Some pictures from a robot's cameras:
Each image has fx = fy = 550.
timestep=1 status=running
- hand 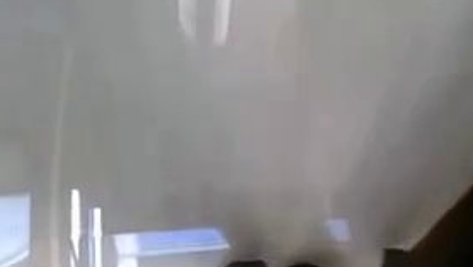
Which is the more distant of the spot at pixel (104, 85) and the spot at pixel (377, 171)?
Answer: the spot at pixel (377, 171)
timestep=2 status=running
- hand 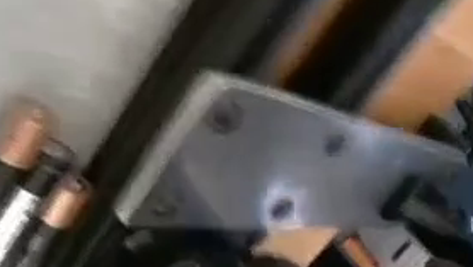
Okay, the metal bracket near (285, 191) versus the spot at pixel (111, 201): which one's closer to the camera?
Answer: the spot at pixel (111, 201)
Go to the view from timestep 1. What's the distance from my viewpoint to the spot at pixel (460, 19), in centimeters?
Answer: 6.2cm
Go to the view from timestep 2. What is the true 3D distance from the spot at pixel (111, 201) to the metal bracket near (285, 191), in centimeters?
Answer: 6.5cm
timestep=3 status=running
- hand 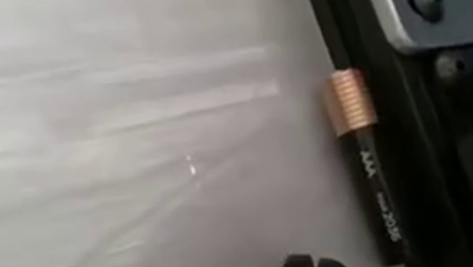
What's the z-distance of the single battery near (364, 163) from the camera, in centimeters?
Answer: 11.3cm
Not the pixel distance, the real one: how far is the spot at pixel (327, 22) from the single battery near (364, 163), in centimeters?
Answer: 3.4cm
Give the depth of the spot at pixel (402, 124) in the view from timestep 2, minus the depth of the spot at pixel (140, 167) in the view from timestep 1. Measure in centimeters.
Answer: 18.5cm
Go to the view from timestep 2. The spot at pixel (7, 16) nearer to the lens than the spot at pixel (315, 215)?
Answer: yes
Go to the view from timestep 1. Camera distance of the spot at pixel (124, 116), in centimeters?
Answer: 6.7cm
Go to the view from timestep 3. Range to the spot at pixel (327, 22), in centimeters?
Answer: 12.6cm
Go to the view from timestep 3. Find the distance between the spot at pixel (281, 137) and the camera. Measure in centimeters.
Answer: 11.5cm
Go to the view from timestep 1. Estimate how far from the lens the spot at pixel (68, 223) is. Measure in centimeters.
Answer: 8.6cm
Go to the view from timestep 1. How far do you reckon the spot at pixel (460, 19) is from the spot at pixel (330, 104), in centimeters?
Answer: 1.8cm
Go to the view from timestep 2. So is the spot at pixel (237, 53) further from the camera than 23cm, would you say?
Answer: no
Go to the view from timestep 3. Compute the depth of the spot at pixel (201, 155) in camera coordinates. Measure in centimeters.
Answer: 10.5cm
